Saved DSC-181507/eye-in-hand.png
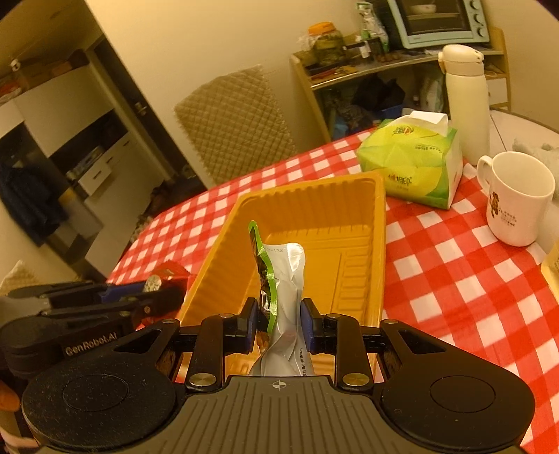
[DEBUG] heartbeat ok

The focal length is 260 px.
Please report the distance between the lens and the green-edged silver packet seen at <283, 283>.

roughly 13.3 centimetres

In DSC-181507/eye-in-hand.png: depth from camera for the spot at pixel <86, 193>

roughly 181.1 centimetres

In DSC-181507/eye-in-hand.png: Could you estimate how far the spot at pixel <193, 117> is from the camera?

roughly 99.7 centimetres

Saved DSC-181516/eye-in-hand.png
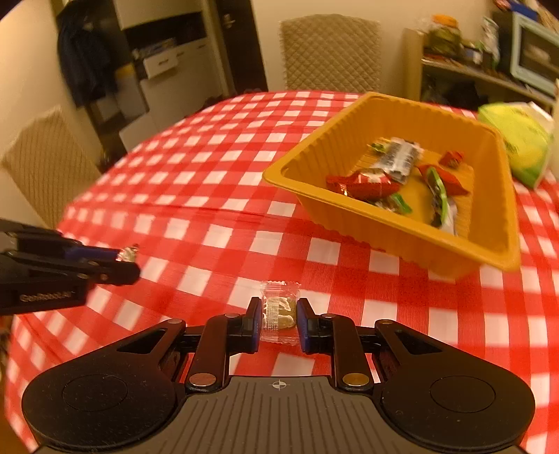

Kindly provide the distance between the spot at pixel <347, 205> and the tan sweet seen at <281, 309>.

roughly 8.9 centimetres

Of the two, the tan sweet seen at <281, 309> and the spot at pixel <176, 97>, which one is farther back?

the spot at pixel <176, 97>

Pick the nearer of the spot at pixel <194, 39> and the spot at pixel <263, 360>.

the spot at pixel <263, 360>

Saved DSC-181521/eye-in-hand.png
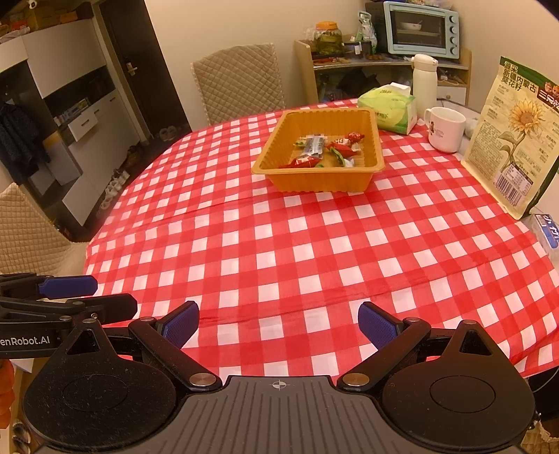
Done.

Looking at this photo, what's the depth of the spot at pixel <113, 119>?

roughly 226.4 centimetres

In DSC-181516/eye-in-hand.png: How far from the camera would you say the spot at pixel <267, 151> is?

roughly 37.3 centimetres

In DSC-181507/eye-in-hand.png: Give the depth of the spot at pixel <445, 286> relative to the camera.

roughly 23.3 centimetres

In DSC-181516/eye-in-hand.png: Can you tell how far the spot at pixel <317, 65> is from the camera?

roughly 94.0 centimetres

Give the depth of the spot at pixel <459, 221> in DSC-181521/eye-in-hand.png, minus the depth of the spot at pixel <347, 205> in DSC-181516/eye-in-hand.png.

17.3 centimetres

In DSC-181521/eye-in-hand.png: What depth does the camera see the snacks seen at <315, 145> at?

roughly 52.0 centimetres

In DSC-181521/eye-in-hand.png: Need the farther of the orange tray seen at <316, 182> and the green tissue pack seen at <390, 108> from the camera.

the green tissue pack

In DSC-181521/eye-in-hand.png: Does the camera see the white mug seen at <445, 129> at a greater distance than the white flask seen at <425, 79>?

no

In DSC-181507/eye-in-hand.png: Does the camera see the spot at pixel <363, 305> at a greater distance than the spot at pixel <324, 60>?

no

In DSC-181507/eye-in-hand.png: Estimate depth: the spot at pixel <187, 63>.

roughly 98.4 centimetres

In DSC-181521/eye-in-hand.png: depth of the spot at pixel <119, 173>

roughly 231.6 centimetres

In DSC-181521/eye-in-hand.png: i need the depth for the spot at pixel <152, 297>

roughly 37.4 centimetres

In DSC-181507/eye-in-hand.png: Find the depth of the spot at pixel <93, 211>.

roughly 188.6 centimetres

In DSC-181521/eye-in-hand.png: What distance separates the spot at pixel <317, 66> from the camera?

roughly 96.2 centimetres

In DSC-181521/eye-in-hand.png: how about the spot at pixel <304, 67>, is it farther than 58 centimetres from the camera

yes

